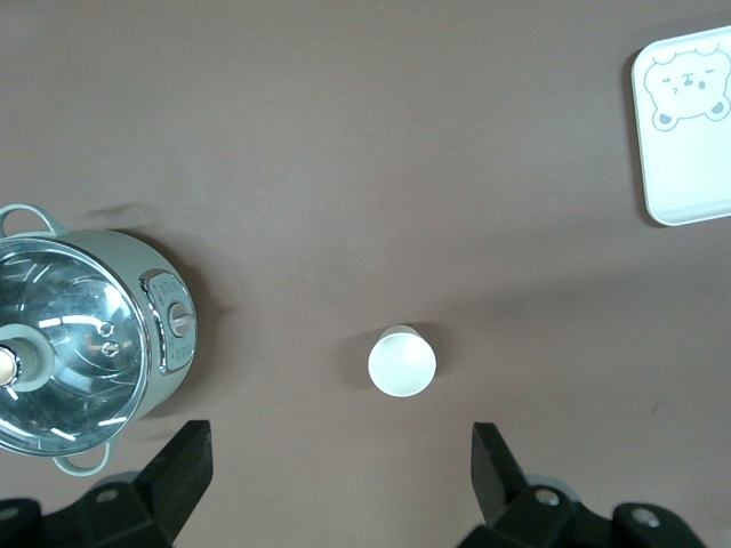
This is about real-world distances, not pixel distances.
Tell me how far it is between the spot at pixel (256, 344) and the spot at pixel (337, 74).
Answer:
The Euclidean distance from the spot at pixel (256, 344) to the spot at pixel (337, 74) measures 36.4 centimetres.
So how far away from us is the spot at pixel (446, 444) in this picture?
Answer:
From the viewpoint of this photo, the spot at pixel (446, 444) is 60.5 centimetres away.
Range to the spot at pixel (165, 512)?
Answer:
In this image, the depth of the spot at pixel (165, 512) is roughly 11.7 centimetres.
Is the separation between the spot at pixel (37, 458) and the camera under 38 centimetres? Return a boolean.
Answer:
false
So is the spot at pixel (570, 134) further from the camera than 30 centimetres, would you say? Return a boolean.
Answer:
true
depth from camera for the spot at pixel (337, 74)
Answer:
The distance from the camera to the spot at pixel (337, 74) is 55.0 centimetres.
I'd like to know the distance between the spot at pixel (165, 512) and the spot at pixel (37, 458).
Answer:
Taking depth into account, the spot at pixel (165, 512) and the spot at pixel (37, 458) are 69.4 centimetres apart.
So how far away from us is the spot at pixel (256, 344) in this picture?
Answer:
In this image, the depth of the spot at pixel (256, 344) is roughly 59.8 centimetres.
